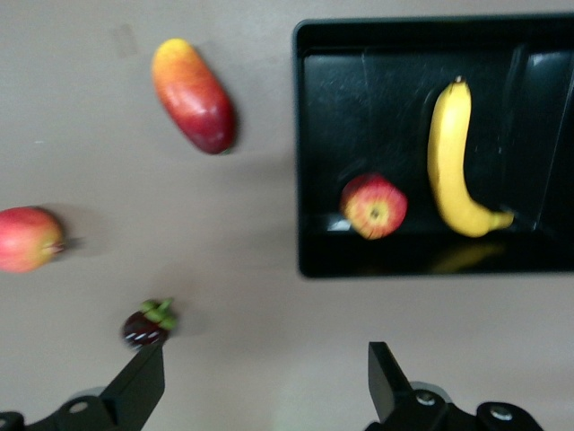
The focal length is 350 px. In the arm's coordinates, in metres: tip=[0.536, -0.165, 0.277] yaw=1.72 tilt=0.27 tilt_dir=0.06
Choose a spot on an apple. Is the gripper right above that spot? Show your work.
Apple: at (374, 205)
Going straight down, the gripper lands at: (287, 187)
Offset right in the picture: about 0.097 m
Offset up in the picture: about -0.003 m
Picture right, in the arm's axes = (cos(yaw), sin(yaw)) = (cos(1.72), sin(1.72)) = (-0.149, 0.989)
Picture up, in the arm's axes = (-sin(yaw), cos(yaw)) = (-0.989, -0.149)
Move = offset right * picture right + offset up * picture up = 0.097 * (-0.149, 0.989) + (-0.003) * (-0.989, -0.149) = (-0.011, 0.096) m
Target = tip + move = (0.536, -0.165) + (-0.011, 0.096) = (0.525, -0.069) m
Length of the move = sqrt((-0.011)^2 + 0.096^2) = 0.097 m
Lined up (within 0.02 m)? 0.097 >= 0.02, so no
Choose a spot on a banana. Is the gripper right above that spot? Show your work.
Banana: at (452, 162)
Going straight down, the gripper lands at: (287, 187)
Offset right in the picture: about 0.187 m
Offset up in the picture: about 0.037 m
Picture right, in the arm's axes = (cos(yaw), sin(yaw)) = (cos(1.72), sin(1.72)) = (-0.149, 0.989)
Picture up, in the arm's axes = (-sin(yaw), cos(yaw)) = (-0.989, -0.149)
Move = offset right * picture right + offset up * picture up = 0.187 * (-0.149, 0.989) + 0.037 * (-0.989, -0.149) = (-0.064, 0.179) m
Target = tip + move = (0.536, -0.165) + (-0.064, 0.179) = (0.472, 0.014) m
Length of the move = sqrt((-0.064)^2 + 0.179^2) = 0.190 m
Lined up (within 0.02 m)? 0.190 >= 0.02, so no
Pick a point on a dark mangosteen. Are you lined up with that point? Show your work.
Dark mangosteen: at (147, 326)
Going straight down, the gripper lands at: (287, 187)
Offset right in the picture: about -0.184 m
Offset up in the picture: about -0.172 m
Picture right, in the arm's axes = (cos(yaw), sin(yaw)) = (cos(1.72), sin(1.72)) = (-0.149, 0.989)
Picture up, in the arm's axes = (-sin(yaw), cos(yaw)) = (-0.989, -0.149)
Move = offset right * picture right + offset up * picture up = -0.184 * (-0.149, 0.989) + (-0.172) * (-0.989, -0.149) = (0.198, -0.156) m
Target = tip + move = (0.536, -0.165) + (0.198, -0.156) = (0.734, -0.321) m
Length of the move = sqrt(0.198^2 + (-0.156)^2) = 0.252 m
Lined up (within 0.02 m)? 0.252 >= 0.02, so no
